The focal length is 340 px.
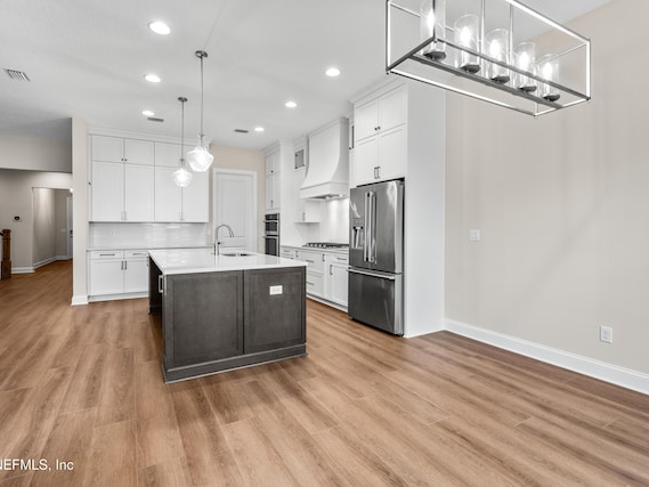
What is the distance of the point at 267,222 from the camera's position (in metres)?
7.04

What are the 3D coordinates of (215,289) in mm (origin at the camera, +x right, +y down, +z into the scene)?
(-916, 381, 2814)

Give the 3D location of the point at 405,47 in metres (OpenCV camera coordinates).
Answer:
(0.77, -1.87, 3.28)

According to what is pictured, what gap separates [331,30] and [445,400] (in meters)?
3.10

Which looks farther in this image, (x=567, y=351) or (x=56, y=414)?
(x=567, y=351)

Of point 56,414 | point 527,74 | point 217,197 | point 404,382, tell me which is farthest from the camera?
point 217,197

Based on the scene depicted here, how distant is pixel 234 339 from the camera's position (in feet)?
9.55

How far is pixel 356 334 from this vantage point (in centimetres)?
393

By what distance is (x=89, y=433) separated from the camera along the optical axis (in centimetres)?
195

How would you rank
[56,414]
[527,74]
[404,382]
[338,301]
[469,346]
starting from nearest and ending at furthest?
1. [527,74]
2. [56,414]
3. [404,382]
4. [469,346]
5. [338,301]

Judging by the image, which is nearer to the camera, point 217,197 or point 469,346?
point 469,346

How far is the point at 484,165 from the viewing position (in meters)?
3.65

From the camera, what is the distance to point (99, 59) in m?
3.35

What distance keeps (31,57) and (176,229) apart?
3.54 m

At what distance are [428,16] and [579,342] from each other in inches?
113

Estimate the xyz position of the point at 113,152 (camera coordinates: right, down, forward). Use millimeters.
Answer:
(-3532, -1525, 5578)

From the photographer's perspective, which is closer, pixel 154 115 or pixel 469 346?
pixel 469 346

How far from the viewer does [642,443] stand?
1980 mm

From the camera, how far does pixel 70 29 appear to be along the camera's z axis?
9.26 feet

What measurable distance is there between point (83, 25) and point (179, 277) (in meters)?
2.27

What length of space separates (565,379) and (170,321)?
10.4ft

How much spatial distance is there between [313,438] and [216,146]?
20.0ft

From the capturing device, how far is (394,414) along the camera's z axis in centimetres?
223
